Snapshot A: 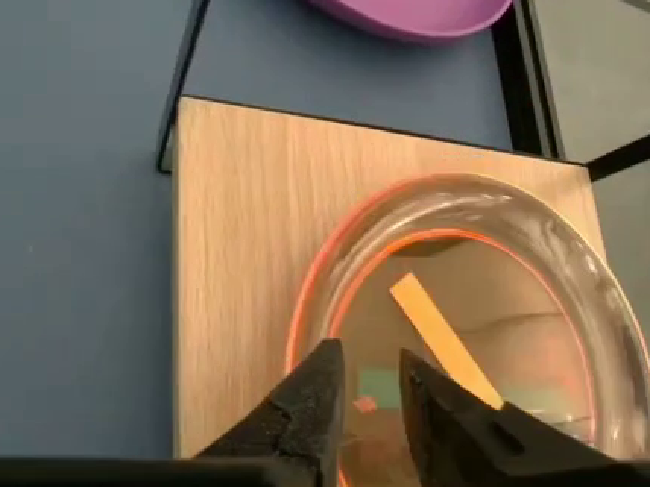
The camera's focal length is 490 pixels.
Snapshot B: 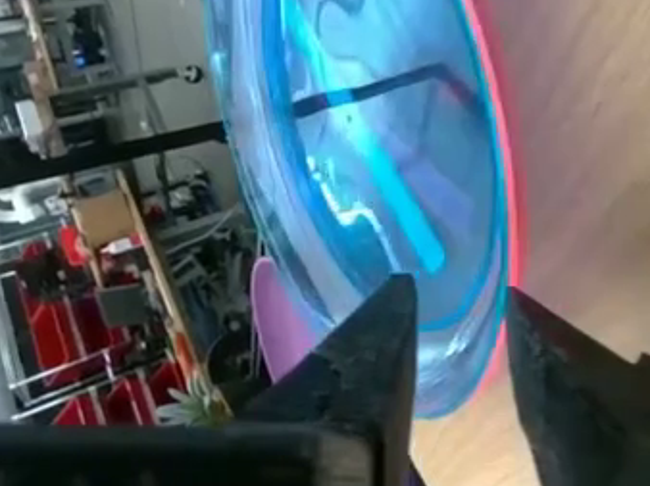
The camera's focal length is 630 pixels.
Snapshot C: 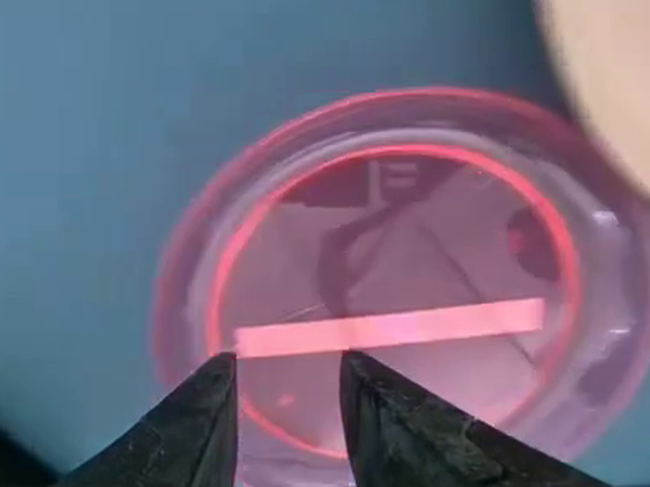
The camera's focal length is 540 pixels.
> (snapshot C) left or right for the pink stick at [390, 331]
Going by the photo, right.
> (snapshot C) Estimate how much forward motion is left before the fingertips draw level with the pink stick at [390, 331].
That'd be 68 mm.
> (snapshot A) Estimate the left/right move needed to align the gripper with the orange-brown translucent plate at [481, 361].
Just about 48 mm to the right.
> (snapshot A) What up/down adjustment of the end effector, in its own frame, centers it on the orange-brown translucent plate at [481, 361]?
Shift 35 mm down to line up.
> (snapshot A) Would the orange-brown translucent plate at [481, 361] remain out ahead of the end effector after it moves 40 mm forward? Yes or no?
Yes
